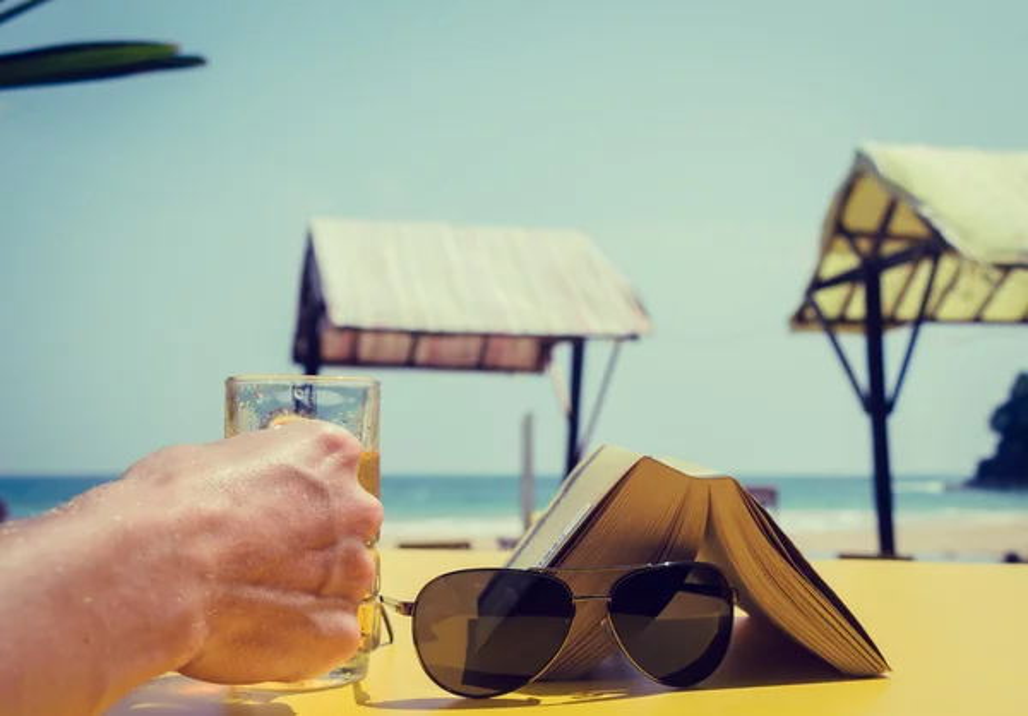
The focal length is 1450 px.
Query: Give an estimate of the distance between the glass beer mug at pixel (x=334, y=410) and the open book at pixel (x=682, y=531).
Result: 16.4 cm
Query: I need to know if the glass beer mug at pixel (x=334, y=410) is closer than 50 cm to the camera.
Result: no
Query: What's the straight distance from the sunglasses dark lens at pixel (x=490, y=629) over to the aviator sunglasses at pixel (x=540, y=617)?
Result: 2.7 cm
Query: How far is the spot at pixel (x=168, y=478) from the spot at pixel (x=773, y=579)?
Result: 26.7 cm
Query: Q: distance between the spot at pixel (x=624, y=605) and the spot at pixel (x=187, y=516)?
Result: 21.1 cm
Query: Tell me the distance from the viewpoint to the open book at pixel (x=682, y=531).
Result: 64.9 cm
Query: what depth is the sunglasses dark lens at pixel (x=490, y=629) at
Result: 64.6 cm
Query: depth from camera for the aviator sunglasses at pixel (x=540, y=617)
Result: 63.2 cm
